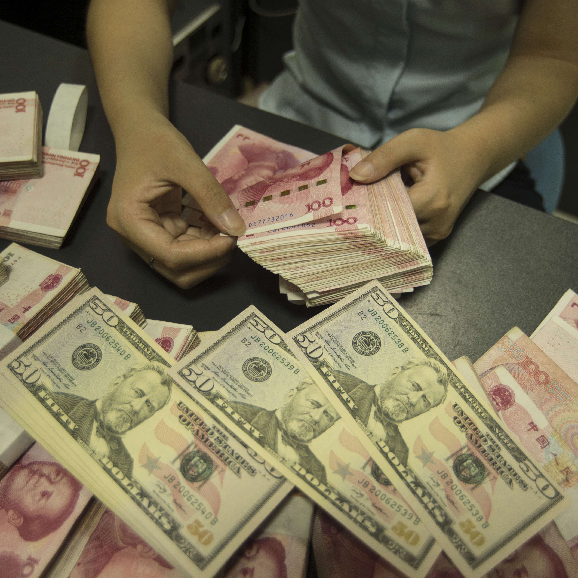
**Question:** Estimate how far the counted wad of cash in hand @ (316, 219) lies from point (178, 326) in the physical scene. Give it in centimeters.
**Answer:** Just about 9.6 centimeters.

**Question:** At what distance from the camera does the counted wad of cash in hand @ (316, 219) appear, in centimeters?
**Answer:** Somewhere near 28.7 centimeters.

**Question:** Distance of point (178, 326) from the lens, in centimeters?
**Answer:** Roughly 29.6 centimeters.

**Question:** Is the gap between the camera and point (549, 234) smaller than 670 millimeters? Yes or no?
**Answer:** Yes

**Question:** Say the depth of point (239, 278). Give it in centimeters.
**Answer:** 31.7 centimeters.

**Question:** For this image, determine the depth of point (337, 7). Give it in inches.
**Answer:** 15.0 inches or so.

